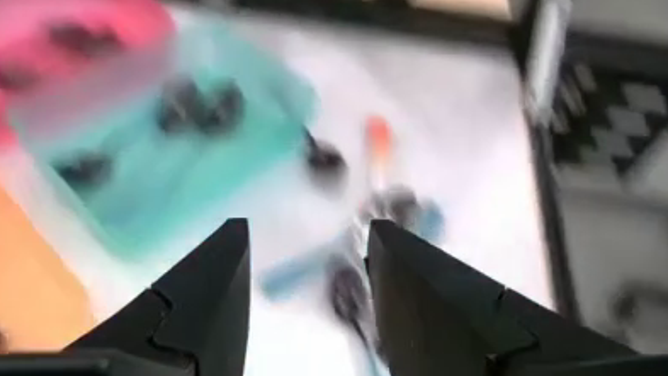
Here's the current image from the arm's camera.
pixel column 235, row 349 z-depth ... 0.084 m
3D distance between pixel column 607, row 12 and pixel column 235, row 349 ... 2.629 m
camera range to pixel column 400, row 346 ... 0.092 m
nearest to cam (pixel column 607, row 12|pixel column 571, row 230) ... pixel column 571, row 230
Euclidean pixel column 277, row 165–pixel column 157, row 89 ... 0.170 m
viewer distance to pixel column 544, row 36 ... 0.664 m
